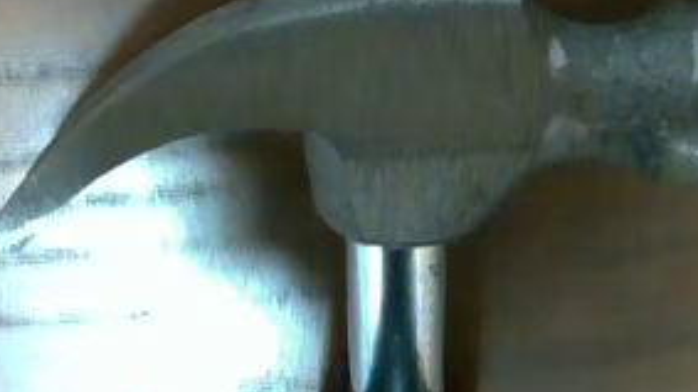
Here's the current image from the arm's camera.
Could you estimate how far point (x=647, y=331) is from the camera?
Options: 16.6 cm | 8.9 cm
8.9 cm
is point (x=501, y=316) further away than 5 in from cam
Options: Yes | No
No
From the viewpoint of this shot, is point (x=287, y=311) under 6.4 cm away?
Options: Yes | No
No
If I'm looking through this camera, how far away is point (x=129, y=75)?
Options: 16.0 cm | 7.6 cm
7.6 cm
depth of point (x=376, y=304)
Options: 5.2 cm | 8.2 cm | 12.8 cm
8.2 cm
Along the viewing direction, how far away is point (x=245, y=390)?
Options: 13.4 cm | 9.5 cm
9.5 cm
